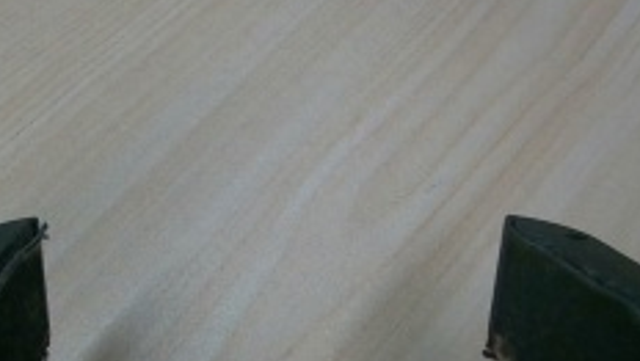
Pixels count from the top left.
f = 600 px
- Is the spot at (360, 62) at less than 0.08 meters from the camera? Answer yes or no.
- No.
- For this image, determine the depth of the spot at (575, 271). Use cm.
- The camera sees the spot at (575, 271) at a depth of 7.9 centimeters.
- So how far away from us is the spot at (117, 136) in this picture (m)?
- In this image, the depth of the spot at (117, 136) is roughly 0.135 meters.
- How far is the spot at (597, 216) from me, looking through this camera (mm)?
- Seen from the camera, the spot at (597, 216) lies at a depth of 133 millimeters.
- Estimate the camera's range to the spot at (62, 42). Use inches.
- The distance between the lens and the spot at (62, 42) is 5.9 inches.
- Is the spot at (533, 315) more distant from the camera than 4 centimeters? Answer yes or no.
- Yes.
